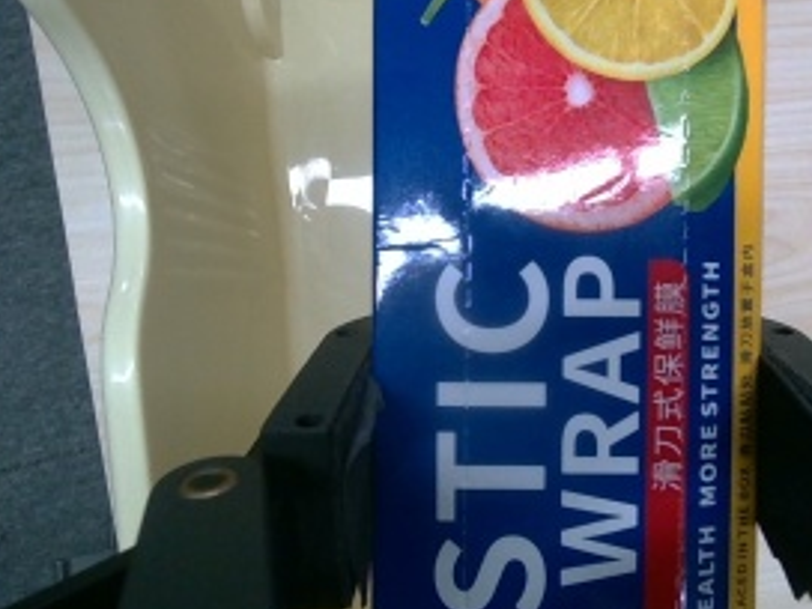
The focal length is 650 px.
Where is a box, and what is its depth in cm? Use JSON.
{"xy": [568, 102], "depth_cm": 8.6}
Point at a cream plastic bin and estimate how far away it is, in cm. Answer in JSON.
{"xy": [213, 49], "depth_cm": 25.6}
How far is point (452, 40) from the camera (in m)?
0.09
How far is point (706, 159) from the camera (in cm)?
8.6
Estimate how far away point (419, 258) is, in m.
0.09
